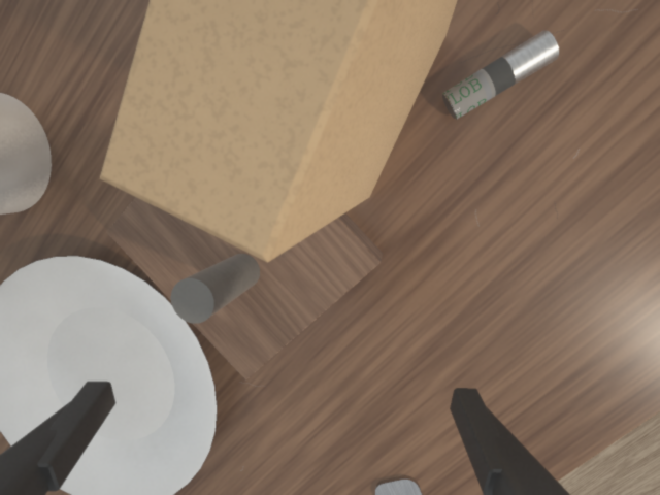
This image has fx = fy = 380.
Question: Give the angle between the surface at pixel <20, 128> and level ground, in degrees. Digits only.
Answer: 88

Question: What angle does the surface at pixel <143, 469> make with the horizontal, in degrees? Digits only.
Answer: 25

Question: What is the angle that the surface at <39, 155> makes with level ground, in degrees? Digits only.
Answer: 88

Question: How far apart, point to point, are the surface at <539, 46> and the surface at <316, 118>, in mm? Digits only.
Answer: 173

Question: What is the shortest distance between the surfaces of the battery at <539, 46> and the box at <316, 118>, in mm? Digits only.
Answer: 11

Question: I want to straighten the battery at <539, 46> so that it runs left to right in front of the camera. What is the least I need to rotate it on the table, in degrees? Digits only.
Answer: 31

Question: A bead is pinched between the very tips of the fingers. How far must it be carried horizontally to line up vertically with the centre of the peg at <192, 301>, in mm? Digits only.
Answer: 51

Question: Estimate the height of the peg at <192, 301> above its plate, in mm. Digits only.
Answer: 51

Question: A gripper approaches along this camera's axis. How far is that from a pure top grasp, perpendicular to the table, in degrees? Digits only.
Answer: 15

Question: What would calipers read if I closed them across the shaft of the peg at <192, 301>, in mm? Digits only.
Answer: 19

